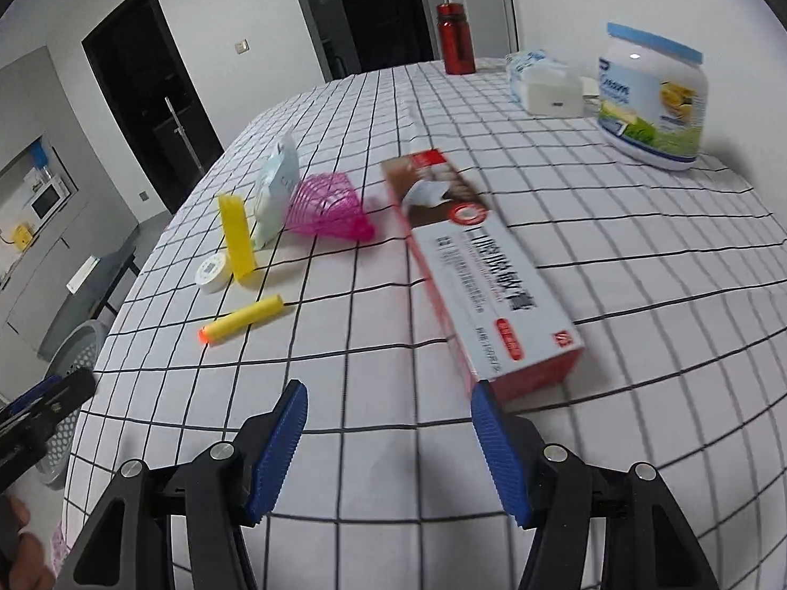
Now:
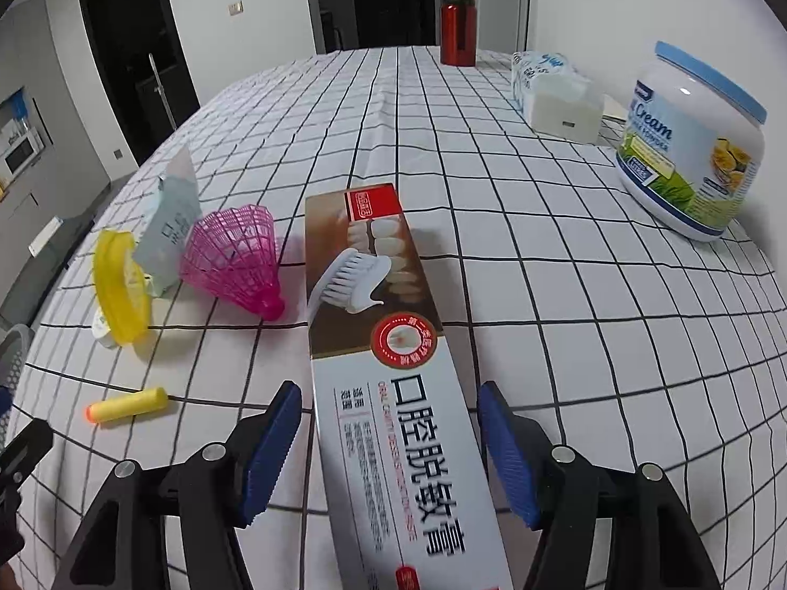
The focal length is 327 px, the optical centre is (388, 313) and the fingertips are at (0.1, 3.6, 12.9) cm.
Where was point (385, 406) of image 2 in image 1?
[465, 242]
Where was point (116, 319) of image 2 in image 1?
[238, 253]
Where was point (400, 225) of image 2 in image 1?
[449, 166]
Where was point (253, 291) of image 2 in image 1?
[349, 223]
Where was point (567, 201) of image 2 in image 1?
[563, 155]
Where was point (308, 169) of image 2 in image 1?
[364, 158]
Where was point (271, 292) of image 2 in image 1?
[363, 222]
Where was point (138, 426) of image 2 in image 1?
[253, 332]
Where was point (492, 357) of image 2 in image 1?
[525, 241]
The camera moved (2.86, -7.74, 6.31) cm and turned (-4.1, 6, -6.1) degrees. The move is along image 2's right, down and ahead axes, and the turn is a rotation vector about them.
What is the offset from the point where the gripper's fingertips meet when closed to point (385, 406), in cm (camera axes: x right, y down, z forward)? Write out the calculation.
In image 1: (465, 242)
Lens distortion: small
Corrected for the turn = (465, 242) rotated by (4.1, -6, 6.1) degrees = (439, 226)
Disparity in y = 226 - 406 = -180 px
Pixels from centre = 226 - 313 = -87 px
Depth = (focal length * move down - pixels from centre * move ahead) / disparity = (327 * (-7.74) - (-87) * 6.31) / (-180) = (-2530.98 - (-548.97)) / (-180) = -1982.01 / (-180) = 11.0 cm
Right of the camera = (x - centre x) * depth / focal length = (385 - 388) * 11.0 / 327 = -0.1 cm
Down from the camera = (y - centre y) * depth / focal length = (406 - 313) * 11.0 / 327 = 3.1 cm
From the fingertips = (right, down, depth) - fingertips = (-0.1, 3.1, 11.0) - (0.1, 3.6, 12.9) = (-0.2, -0.5, -1.9) cm
Between the fingers? yes
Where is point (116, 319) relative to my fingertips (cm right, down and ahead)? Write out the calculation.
In image 1: (238, 253)
Lens distortion: too large to triangulate
Estimated depth ≈ 14.0 cm
Right of the camera ≈ -15.7 cm
Down from the camera ≈ 0.3 cm
From the fingertips = (right, down, depth) - fingertips = (-15.7, 0.3, 14.0) - (0.1, 3.6, 12.9) = (-15.8, -3.3, 1.1) cm
Between the fingers? no
